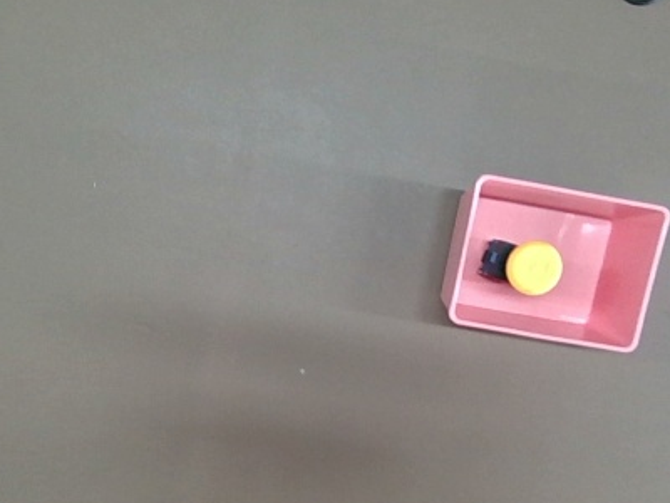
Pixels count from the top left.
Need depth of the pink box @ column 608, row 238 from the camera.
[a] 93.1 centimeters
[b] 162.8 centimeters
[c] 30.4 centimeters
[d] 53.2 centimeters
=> d
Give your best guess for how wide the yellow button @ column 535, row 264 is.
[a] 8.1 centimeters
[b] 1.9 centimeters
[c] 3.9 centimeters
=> c
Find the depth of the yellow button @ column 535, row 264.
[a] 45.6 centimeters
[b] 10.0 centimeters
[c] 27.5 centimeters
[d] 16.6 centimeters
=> a
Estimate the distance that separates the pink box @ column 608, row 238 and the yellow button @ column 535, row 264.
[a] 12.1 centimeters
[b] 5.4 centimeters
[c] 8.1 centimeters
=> a
